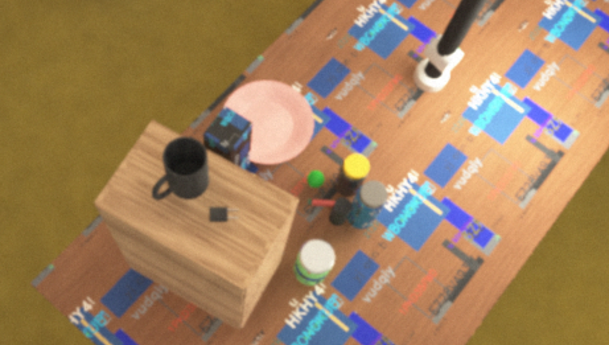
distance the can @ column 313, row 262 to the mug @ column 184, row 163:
39 centimeters.
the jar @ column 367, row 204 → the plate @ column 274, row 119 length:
35 centimeters.
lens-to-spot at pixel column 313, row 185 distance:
145 centimeters.
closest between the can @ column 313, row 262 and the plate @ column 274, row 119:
The can.
